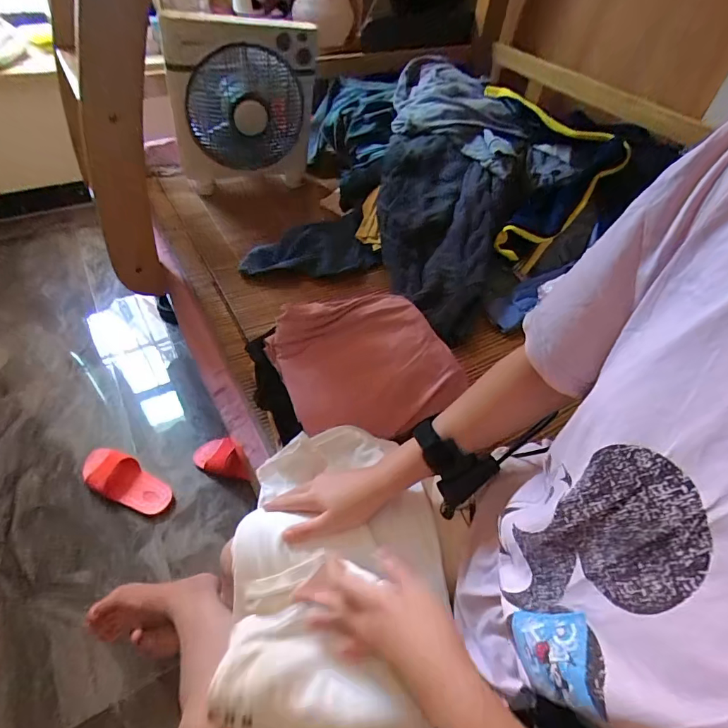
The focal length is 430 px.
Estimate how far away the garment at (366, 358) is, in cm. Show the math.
Edges: (274, 367), (461, 367)
Real span parallel to the image plane ≈ 28.2 cm
Apparent span = 461 − 274 = 187 px
Distance = focal length × real span / apparent span = 430 × 28.2 / 187 = 64.8 cm
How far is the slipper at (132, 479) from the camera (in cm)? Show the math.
Edges: (86, 458), (169, 508)
Real span parallel to the image plane ≈ 21.6 cm
Apparent span = √((169 − 86)² + (508 − 458)²) = 97 px
Distance = focal length × real span / apparent span = 430 × 21.6 / 97 = 95.8 cm
